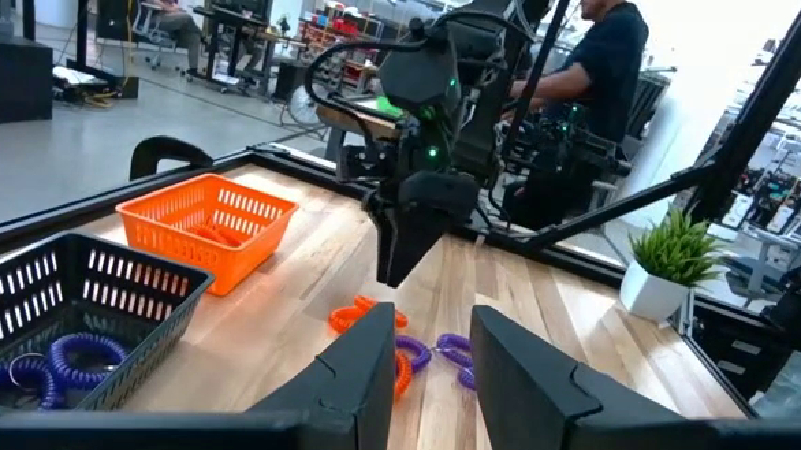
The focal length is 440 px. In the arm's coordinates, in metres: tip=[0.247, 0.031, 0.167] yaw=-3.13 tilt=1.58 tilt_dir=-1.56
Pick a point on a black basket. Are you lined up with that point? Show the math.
Black basket: pixel (79, 285)
Going straight down, the gripper lands: below the image
Gap right in the image ≈ -0.221 m
Gap up in the image ≈ 0.207 m
Image right, in the arm's axes = (cos(yaw), sin(yaw)) = (cos(-3.13), sin(-3.13)) = (-1.000, -0.012)
Image up, in the arm's axes = (-sin(yaw), cos(yaw)) = (0.012, -1.000)
Move = gap right × image right + gap up × image up = -0.221 × (-1.000, -0.012) + 0.207 × (0.012, -1.000) = (0.223, -0.204) m
New position = tip + move = (0.247, 0.031) + (0.223, -0.204) = (0.470, -0.173) m
Distance to move = √(0.223² + (-0.204)²) = 0.302 m
Lined up (within 0.02 m)? 0.302 ≥ 0.02, so no
